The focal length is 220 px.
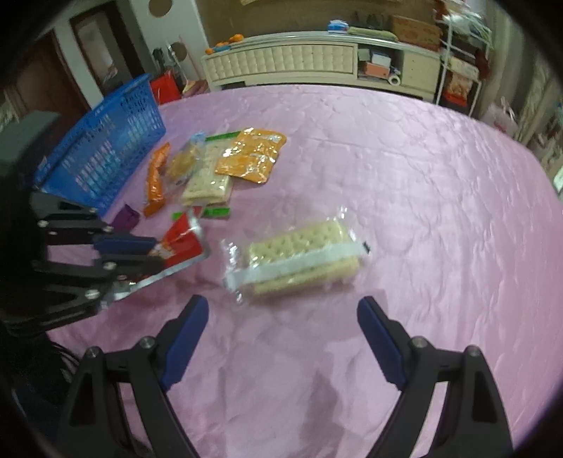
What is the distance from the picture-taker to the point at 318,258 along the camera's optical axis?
140mm

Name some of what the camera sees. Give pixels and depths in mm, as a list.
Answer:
- crackers (299, 257): 142 mm

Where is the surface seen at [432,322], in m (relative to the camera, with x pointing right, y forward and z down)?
(0.110, 0.121, 0.058)

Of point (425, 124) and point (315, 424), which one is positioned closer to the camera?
point (315, 424)

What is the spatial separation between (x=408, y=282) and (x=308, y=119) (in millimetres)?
233

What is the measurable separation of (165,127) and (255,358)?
0.410 meters

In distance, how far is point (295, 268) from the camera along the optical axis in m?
0.140

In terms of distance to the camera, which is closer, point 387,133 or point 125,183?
point 387,133

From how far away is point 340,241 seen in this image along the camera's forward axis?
0.470ft

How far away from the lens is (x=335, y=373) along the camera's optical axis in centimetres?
11.7

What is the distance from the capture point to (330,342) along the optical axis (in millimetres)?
128

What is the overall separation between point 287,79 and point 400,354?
1.592 meters

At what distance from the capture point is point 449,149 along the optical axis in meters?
0.200

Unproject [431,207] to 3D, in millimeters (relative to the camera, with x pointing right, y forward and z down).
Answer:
(140, 165, -33)

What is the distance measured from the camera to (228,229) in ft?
0.602

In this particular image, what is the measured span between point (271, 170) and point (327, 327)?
158 mm

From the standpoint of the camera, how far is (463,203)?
0.532 ft

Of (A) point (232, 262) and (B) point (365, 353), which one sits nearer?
(B) point (365, 353)
